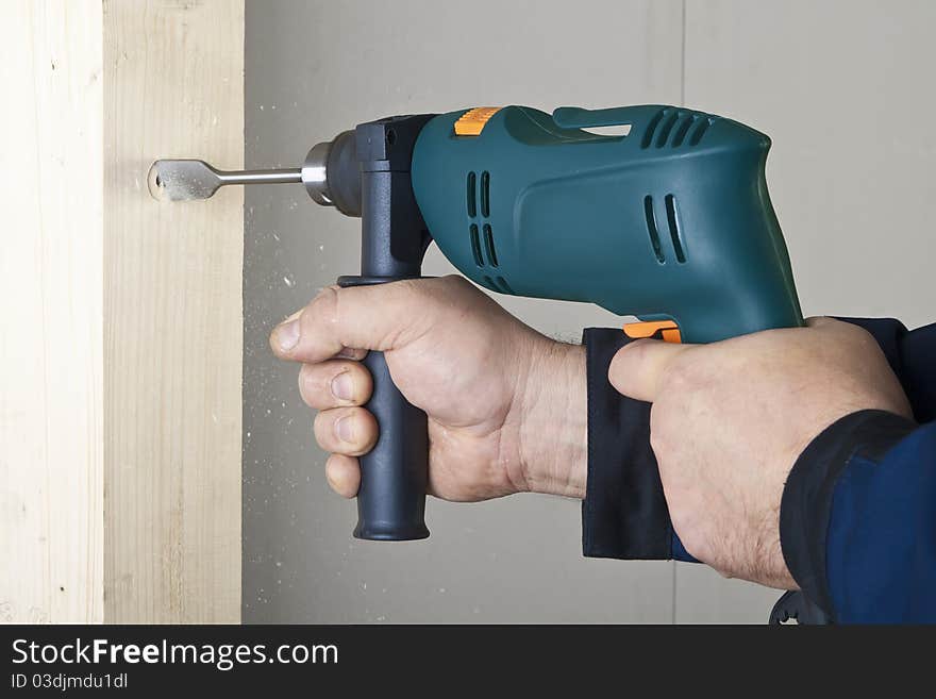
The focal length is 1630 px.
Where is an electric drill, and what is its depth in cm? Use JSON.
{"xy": [542, 233], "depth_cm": 86.8}
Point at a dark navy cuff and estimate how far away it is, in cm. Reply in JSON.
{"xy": [620, 468], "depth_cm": 97.4}
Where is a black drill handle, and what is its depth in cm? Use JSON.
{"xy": [393, 463], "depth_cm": 94.5}
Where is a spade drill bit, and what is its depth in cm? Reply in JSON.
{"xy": [213, 178], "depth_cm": 96.4}
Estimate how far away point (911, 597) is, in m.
0.681
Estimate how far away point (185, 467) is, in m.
0.979
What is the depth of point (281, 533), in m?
1.309
